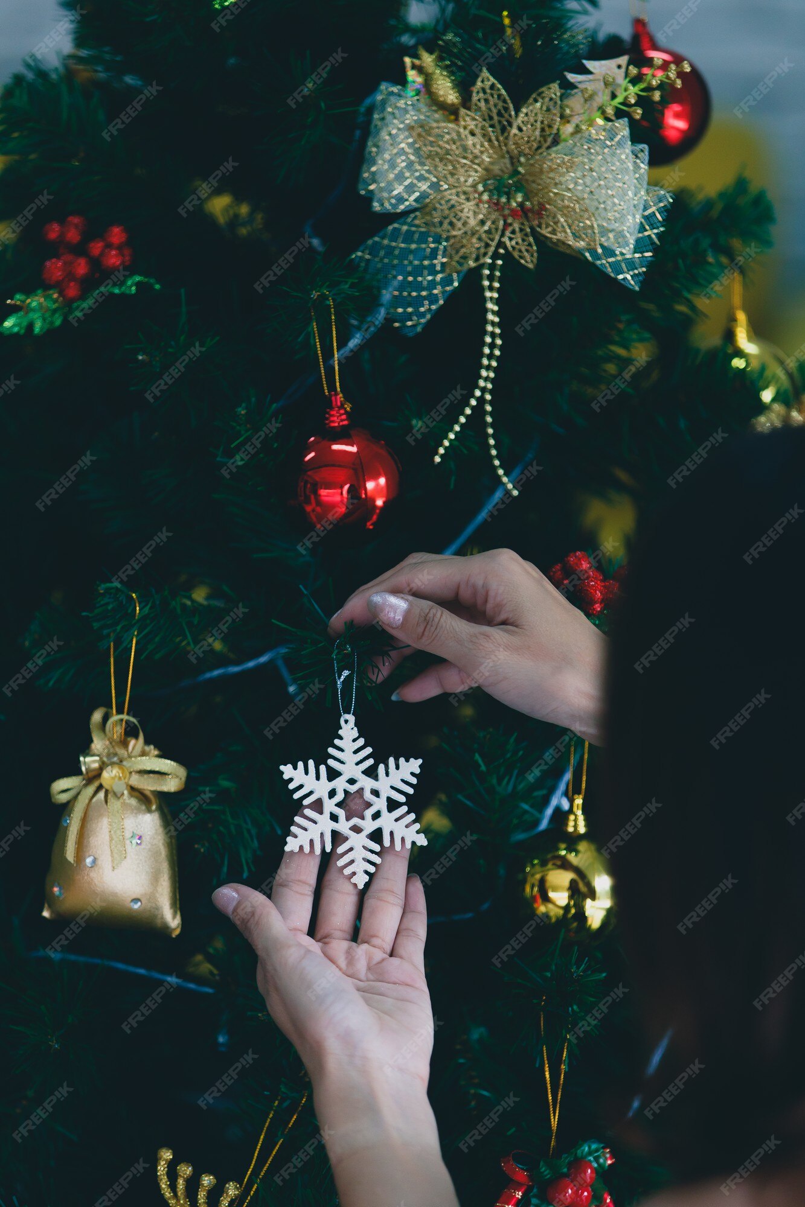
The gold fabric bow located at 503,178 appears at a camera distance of 24 in.
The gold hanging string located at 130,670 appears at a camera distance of 24 in.
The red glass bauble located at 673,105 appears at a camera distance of 27 in.
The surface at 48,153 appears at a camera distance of 24 in.
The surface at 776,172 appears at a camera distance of 35 in.
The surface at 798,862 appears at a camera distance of 17 in.
